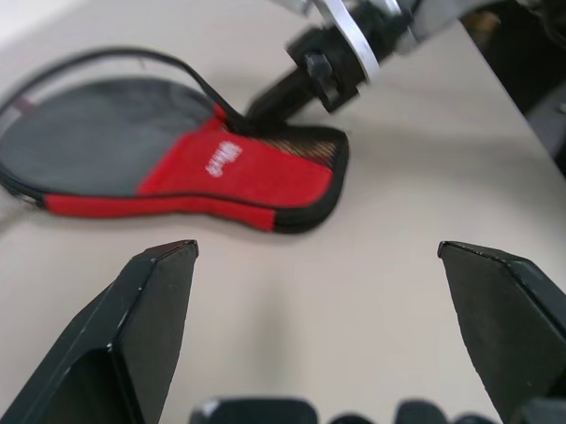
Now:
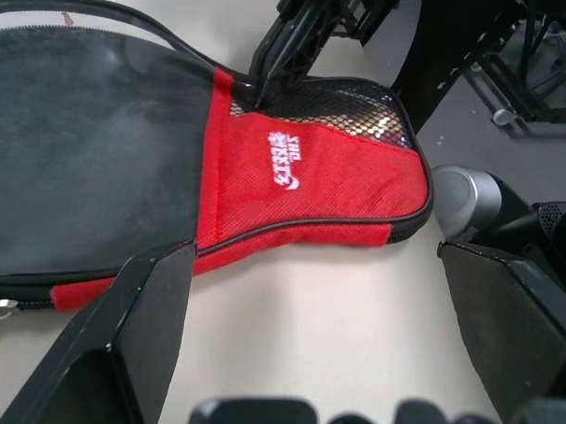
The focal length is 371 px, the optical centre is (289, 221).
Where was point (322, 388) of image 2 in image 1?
out of view
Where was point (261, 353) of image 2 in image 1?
out of view
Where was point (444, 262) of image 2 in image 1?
on the gripper
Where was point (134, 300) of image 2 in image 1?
on the gripper
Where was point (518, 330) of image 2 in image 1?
on the gripper
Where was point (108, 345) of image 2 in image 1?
on the gripper
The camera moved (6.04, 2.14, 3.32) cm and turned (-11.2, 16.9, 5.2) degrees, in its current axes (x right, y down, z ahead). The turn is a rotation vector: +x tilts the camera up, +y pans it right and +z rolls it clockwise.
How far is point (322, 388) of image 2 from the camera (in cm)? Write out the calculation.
Match in image 1: out of view, so can't triangulate
Depth ≈ 14.6 cm
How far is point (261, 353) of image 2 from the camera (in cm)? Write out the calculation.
Match in image 1: out of view, so can't triangulate
Depth ≈ 14.9 cm
